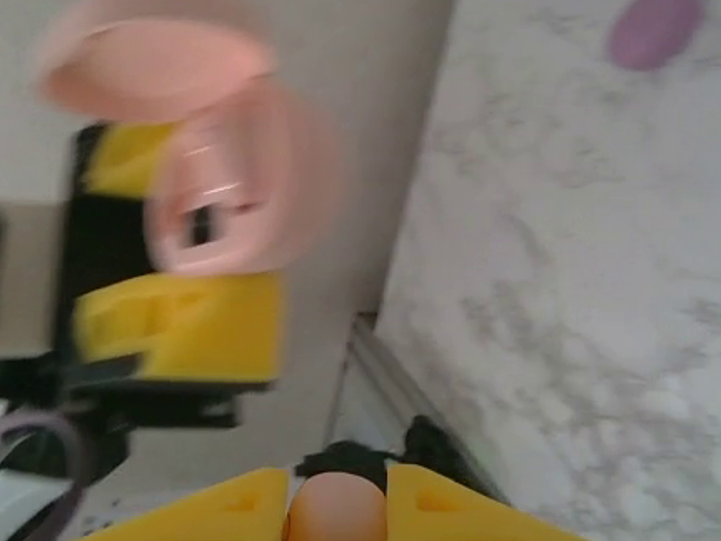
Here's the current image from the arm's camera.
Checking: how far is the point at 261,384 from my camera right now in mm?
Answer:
158mm.
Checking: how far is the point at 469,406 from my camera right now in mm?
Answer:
601mm.
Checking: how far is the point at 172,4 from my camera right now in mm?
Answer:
110mm.
